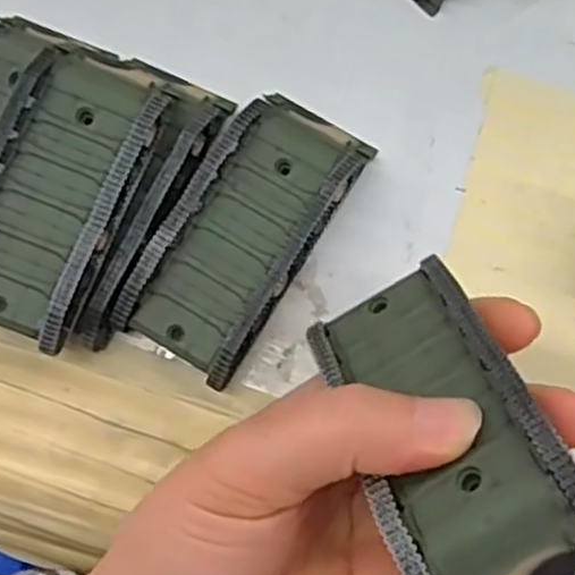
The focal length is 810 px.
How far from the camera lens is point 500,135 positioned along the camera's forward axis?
279mm

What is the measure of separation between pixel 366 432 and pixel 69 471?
132mm

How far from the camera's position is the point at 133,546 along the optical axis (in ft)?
0.657

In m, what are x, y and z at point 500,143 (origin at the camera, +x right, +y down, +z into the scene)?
(0.076, -0.051, 0.279)

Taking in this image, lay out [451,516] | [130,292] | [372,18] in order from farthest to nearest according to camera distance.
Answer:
[372,18], [130,292], [451,516]

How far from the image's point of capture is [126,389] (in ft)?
0.916

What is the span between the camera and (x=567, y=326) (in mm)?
265

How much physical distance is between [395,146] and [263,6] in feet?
0.250

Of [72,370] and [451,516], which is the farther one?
[72,370]

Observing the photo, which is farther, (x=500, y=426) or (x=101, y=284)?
(x=101, y=284)

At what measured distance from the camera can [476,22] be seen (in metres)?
0.291

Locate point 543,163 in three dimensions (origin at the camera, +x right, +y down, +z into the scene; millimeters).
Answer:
(90, -43, 274)

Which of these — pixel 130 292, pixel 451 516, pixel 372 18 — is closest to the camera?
pixel 451 516

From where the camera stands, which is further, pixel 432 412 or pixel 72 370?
pixel 72 370

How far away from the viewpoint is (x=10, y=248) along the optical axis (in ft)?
0.882

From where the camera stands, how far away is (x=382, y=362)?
0.209m

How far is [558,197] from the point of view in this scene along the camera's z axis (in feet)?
0.891

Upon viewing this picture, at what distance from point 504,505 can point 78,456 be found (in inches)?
6.11

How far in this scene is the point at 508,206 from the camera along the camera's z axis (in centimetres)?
27.3

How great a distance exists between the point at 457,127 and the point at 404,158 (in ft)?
0.073

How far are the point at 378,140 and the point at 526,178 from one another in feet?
0.178

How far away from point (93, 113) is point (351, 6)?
0.337ft

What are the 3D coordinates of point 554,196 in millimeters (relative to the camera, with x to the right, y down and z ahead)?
(93, -32, 272)
